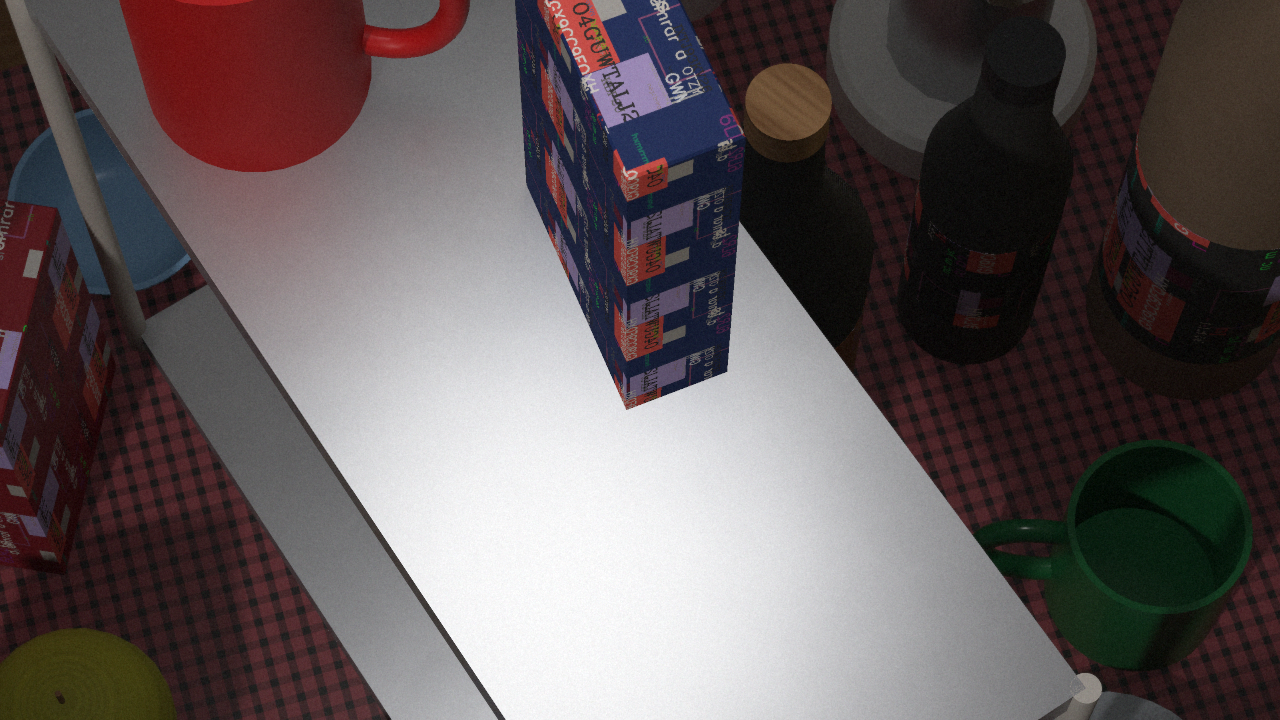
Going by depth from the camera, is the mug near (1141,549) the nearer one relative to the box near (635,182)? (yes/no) No.
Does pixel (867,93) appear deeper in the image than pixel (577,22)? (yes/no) Yes.
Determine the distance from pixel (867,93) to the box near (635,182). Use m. Somewhere around 0.53 meters.
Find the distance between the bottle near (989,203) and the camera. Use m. I'd say 1.26 meters.
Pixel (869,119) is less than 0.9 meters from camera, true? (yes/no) No.
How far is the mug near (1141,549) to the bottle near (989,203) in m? Straight line: 0.19 meters.
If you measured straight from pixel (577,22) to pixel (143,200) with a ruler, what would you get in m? About 0.55 meters, straight-line.
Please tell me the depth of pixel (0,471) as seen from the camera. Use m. It's 1.25 meters away.
